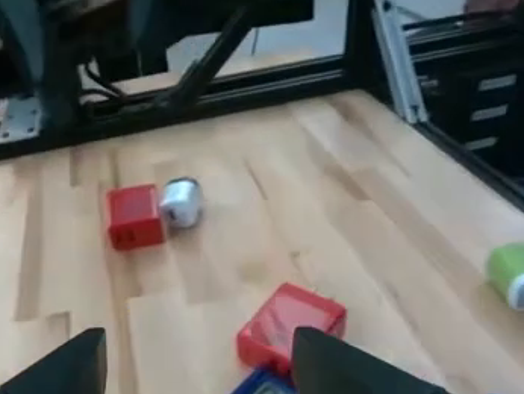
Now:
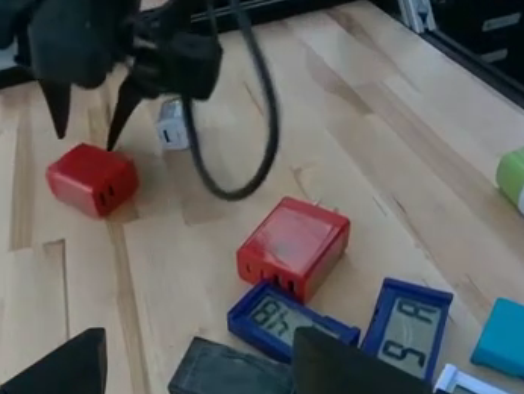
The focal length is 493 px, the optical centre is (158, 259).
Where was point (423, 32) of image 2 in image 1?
[415, 123]
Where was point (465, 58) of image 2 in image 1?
[457, 151]
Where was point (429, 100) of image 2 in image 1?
[422, 190]
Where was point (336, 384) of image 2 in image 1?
on the gripper
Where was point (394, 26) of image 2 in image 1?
[389, 116]
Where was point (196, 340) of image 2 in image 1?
out of view
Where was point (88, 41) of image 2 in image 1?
moved
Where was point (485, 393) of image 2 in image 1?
out of view
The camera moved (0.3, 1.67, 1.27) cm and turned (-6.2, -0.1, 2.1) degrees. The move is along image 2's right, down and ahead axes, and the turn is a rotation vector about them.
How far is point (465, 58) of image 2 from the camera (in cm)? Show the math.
In image 1: (457, 151)
Lens distortion: small
With the camera's turn undone = (457, 151) rotated by (6.2, 0.1, -2.1) degrees = (462, 82)
Shift in y = 82 - 58 = 24 px
Pixels from centre = 82 - 259 = -177 px
Depth = (focal length × move down - pixels from centre × move ahead) / shift = (493 × 1.67 - (-177) × 1.27) / 24 = (823.31 - (-224.79)) / 24 = 1048.1 / 24 = 43.7 cm
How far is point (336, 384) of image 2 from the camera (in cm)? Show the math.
In image 1: it moves with the camera, so can't triangulate
Estimated depth ≈ 8.5 cm
